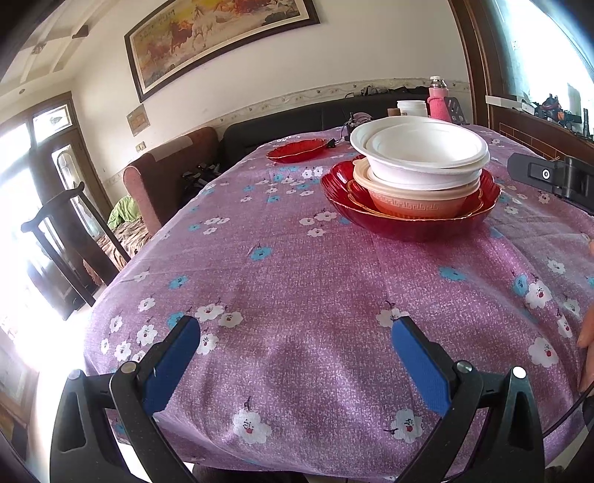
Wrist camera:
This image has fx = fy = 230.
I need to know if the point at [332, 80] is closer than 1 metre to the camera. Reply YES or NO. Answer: NO
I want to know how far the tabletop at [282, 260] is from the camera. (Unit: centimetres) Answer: Somewhere near 22.4 centimetres.
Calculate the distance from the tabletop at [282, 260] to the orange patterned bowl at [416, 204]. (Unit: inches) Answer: 5.4 inches
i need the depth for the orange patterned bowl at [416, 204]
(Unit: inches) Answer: The orange patterned bowl at [416, 204] sits about 7.0 inches away.
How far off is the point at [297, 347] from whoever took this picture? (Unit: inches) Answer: Maybe 5.3 inches.
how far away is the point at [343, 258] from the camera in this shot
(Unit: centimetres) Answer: The point at [343, 258] sits about 20.4 centimetres away.
